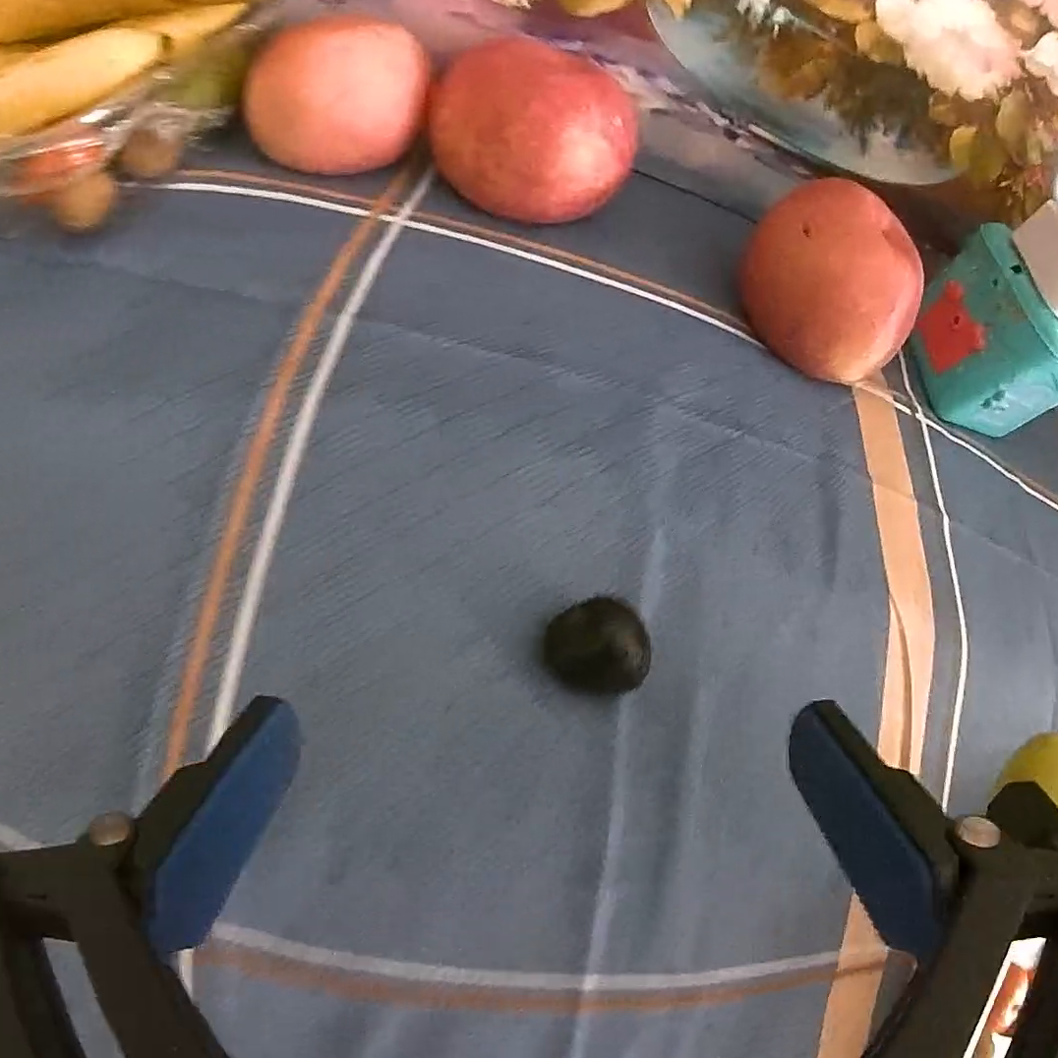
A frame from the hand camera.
Give me the width of the small dark round fruit @ (598, 642), please.
(A) 1.4 cm
(B) 0.8 cm
(C) 2.7 cm
(D) 4.9 cm
C
Any idea how far the small dark round fruit @ (598, 642) is from the teal box @ (991, 349)?
(A) 23.0 cm
(B) 11.8 cm
A
Is the teal box or the small dark round fruit @ (598, 642) the nearer one?
(A) the small dark round fruit
(B) the teal box
A
